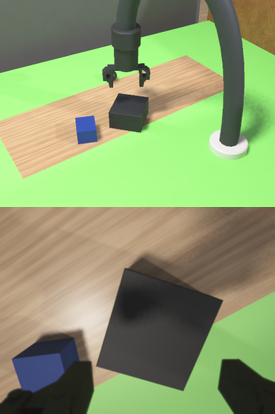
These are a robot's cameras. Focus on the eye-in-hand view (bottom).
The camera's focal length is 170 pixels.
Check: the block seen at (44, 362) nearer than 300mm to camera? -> Yes.
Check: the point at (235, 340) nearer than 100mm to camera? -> No.
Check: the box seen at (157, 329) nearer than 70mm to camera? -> No.
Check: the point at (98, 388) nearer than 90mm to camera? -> No.
